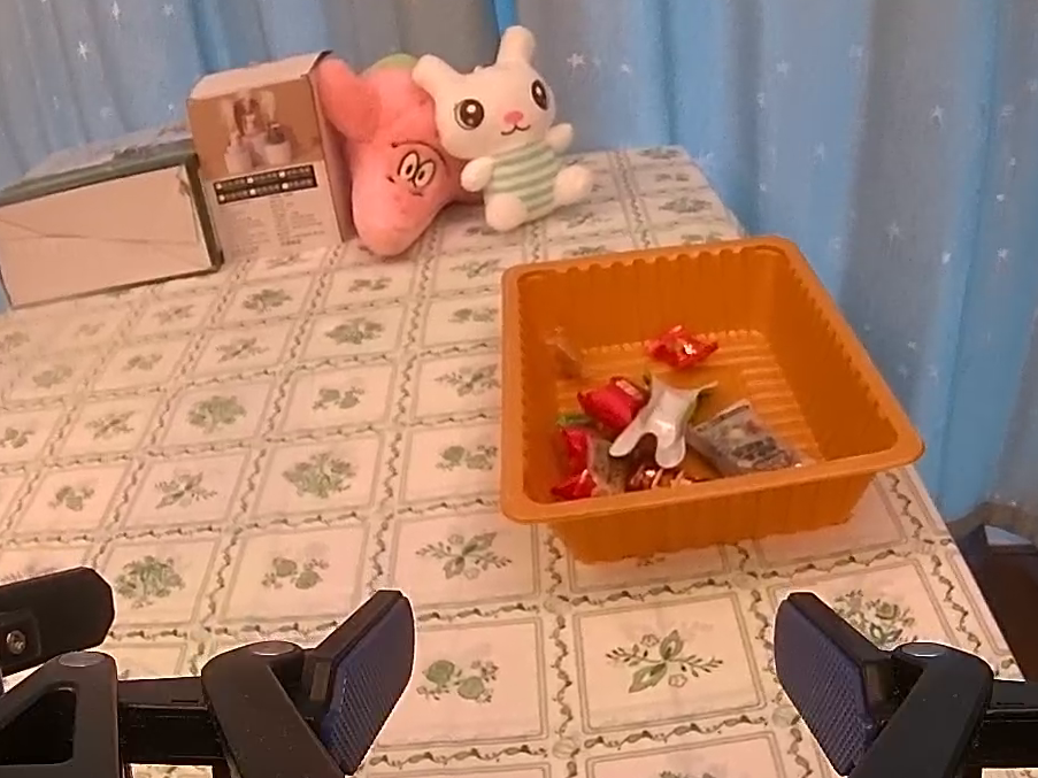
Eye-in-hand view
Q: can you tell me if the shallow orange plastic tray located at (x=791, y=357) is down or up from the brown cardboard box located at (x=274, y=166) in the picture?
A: Down.
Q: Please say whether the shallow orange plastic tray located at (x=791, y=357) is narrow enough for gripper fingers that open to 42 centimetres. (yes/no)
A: Yes.
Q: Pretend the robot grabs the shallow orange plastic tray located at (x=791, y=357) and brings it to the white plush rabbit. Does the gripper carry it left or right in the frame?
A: Left.
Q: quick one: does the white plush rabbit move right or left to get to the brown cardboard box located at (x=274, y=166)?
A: Left.
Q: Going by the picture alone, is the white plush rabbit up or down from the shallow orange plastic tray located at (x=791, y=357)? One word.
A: Up.
